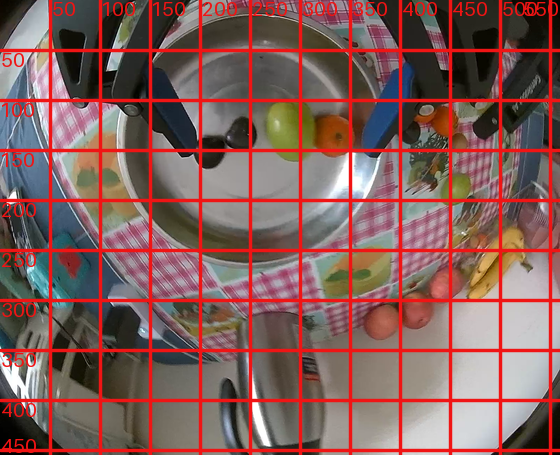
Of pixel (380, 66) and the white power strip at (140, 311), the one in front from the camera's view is pixel (380, 66).
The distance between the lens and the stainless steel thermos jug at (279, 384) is 21.9 cm.
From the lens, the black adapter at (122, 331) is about 19.9 cm away.
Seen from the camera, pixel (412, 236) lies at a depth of 27.7 cm.
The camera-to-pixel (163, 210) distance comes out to 18.6 cm.
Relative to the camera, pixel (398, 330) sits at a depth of 35.9 cm.
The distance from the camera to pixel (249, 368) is 24.8 cm.
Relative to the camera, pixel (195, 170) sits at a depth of 19.2 cm.
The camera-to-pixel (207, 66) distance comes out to 14.5 cm.
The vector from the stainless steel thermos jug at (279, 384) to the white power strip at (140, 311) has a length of 22.9 cm.
